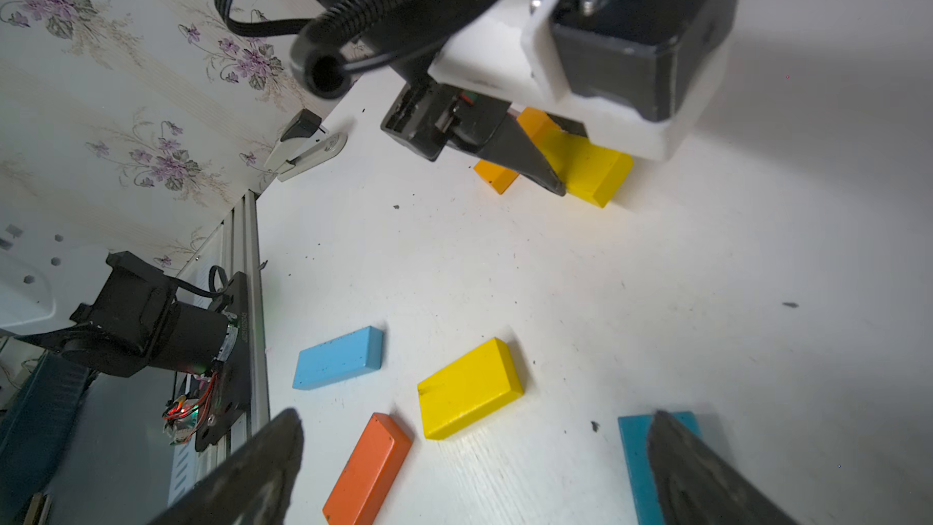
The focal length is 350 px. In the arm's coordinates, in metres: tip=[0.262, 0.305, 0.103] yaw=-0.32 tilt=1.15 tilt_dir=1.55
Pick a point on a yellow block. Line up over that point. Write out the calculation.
Yellow block: at (475, 384)
Spot straight below the gripper: (579, 453)
Gap right in the image ≈ -0.048 m
Gap up in the image ≈ 0.031 m
Image right, in the arm's axes = (cos(yaw), sin(yaw)) = (cos(-0.32), sin(-0.32)) = (0.949, -0.315)
Image up, in the arm's axes = (-sin(yaw), cos(yaw)) = (0.315, 0.949)
Move = gap right × image right + gap up × image up = -0.048 × (0.949, -0.315) + 0.031 × (0.315, 0.949) = (-0.036, 0.045) m
New position = tip + move = (0.262, 0.305) + (-0.036, 0.045) = (0.226, 0.350) m
Distance to move = √((-0.036)² + 0.045²) = 0.058 m
Lined up before the move (within 0.02 m)? 0.058 ≥ 0.02, so no
